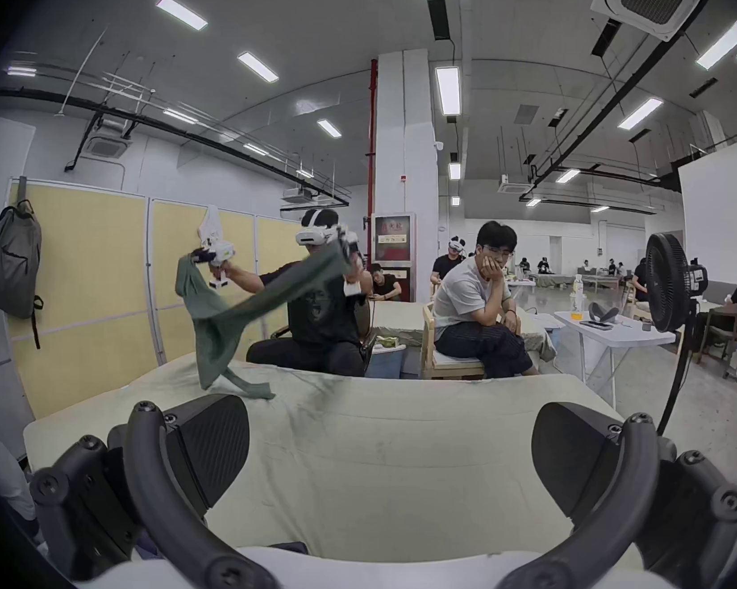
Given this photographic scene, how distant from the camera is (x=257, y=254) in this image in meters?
2.432

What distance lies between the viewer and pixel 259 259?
247.1 cm

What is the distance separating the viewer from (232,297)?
6.765 ft

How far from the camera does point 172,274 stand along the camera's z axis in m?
1.438

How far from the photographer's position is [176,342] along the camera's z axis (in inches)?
57.05

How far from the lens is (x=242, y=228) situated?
86.37 inches
